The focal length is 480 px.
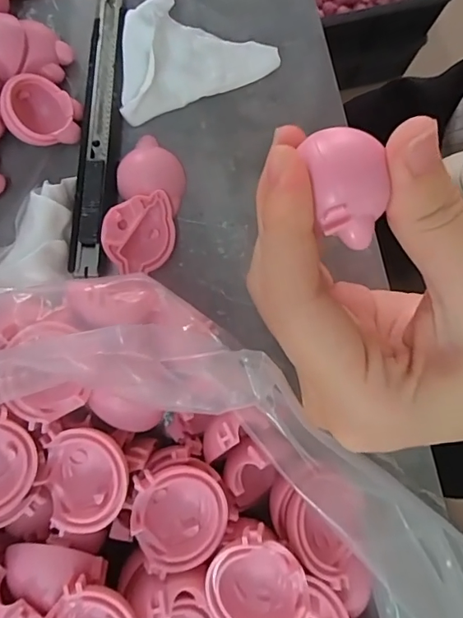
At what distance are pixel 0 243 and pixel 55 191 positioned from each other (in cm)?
3.6

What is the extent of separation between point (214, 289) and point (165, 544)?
0.296ft

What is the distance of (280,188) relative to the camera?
0.120m

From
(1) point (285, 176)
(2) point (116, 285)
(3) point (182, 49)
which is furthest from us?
(3) point (182, 49)

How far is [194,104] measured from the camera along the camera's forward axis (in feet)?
0.659

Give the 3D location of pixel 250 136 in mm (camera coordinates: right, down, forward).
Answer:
(8, -77, 202)

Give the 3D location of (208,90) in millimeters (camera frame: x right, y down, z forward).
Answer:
(-10, -97, 200)

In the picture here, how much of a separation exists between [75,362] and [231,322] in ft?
0.221

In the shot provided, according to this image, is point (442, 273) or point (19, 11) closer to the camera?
point (442, 273)

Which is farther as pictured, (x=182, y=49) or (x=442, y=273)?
(x=182, y=49)

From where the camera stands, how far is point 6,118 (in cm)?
17.6

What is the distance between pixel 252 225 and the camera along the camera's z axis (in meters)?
0.198

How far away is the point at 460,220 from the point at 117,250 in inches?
4.53

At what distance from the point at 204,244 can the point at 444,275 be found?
0.096 m

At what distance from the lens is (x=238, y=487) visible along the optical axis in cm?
16.6

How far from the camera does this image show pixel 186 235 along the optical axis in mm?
197

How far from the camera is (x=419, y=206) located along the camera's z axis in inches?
4.93

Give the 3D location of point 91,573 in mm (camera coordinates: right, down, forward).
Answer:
(-43, 79, 155)

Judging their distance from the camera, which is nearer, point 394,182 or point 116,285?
point 394,182

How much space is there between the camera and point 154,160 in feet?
0.632

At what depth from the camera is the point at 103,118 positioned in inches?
7.54

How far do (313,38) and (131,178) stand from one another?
0.106 m

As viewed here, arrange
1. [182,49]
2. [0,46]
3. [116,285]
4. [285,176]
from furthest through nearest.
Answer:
1. [182,49]
2. [0,46]
3. [116,285]
4. [285,176]
